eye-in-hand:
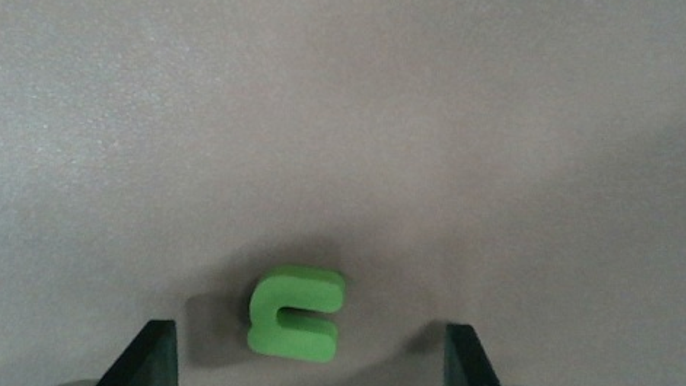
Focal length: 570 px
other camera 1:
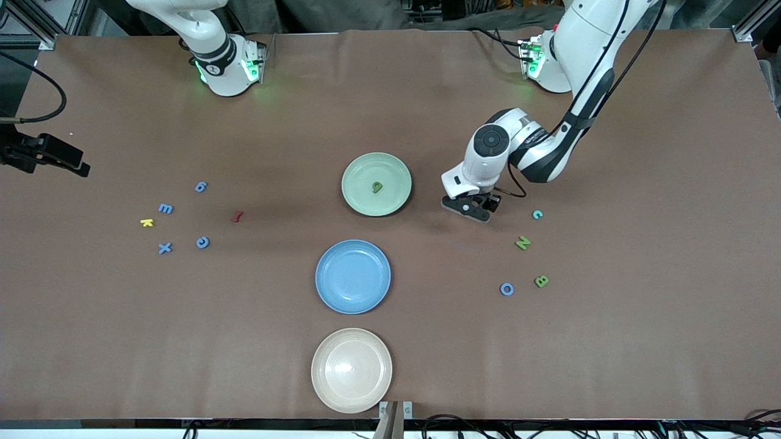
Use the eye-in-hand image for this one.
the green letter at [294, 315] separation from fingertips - 0.02 m.
